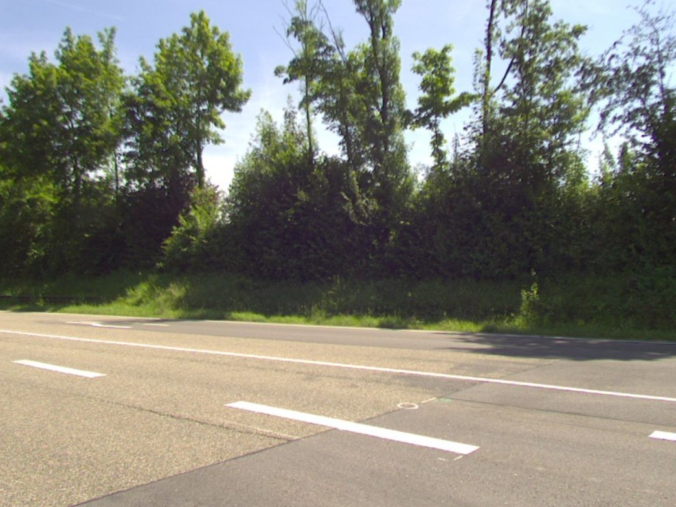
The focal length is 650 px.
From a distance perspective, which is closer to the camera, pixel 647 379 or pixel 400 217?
pixel 647 379

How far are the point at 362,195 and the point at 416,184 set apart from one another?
101 inches

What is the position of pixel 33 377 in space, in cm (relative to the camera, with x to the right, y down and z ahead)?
(-449, 178, 941)

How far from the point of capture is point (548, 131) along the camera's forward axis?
67.5 feet

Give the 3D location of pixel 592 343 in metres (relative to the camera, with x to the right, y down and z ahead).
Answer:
(5.18, 1.78, 13.26)

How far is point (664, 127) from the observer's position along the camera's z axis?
18.3m

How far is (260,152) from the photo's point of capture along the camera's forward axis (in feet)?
98.4

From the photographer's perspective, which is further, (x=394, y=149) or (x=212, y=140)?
(x=212, y=140)

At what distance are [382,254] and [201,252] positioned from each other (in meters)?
10.5

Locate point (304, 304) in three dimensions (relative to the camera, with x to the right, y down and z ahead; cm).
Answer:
(-125, 182, 2379)

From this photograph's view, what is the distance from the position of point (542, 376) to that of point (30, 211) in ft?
131

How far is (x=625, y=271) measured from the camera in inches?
731

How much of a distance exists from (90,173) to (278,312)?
16.1 m

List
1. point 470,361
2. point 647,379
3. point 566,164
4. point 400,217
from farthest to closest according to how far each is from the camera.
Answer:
point 400,217
point 566,164
point 470,361
point 647,379

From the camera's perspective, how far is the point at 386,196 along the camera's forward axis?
2491cm

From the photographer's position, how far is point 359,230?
962 inches

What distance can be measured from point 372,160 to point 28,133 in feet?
69.7

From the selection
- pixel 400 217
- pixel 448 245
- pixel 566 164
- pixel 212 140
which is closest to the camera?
pixel 566 164

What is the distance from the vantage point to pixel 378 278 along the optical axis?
2368cm

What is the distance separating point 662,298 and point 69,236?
3200cm

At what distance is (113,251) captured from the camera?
35.6 meters

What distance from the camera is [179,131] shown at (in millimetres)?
37611
